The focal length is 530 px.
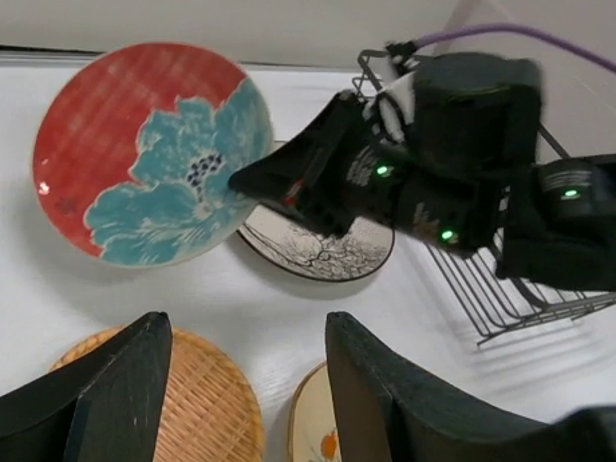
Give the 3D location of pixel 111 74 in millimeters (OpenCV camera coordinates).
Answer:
(-175, -140, 463)

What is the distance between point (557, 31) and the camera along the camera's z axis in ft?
2.801

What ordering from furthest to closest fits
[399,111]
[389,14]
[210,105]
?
[389,14] > [210,105] > [399,111]

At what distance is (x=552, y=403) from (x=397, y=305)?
198 mm

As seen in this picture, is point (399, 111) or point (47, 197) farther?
point (47, 197)

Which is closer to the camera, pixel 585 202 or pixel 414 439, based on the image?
pixel 414 439

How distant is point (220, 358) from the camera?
43.8cm

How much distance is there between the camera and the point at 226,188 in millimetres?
449

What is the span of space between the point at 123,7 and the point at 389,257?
46.0 cm

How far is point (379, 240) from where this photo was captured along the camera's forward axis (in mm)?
623

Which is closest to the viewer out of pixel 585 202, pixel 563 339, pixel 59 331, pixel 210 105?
pixel 585 202

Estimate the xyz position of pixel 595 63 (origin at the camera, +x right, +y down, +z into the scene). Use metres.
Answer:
(0.416, -0.242, 0.807)

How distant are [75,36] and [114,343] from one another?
66.7 cm

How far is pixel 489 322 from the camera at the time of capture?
2.048 feet

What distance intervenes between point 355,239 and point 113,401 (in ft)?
1.750

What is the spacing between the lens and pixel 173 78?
472 mm

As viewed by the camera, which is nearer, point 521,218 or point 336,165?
point 521,218

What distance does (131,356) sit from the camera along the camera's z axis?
0.105 meters

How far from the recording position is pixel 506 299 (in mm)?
661

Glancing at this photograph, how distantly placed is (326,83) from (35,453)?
825mm

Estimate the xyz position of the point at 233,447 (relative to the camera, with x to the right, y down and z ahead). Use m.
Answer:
(-0.058, 0.169, 0.396)

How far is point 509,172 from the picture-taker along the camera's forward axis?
1.025ft

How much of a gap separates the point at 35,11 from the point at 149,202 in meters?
0.352
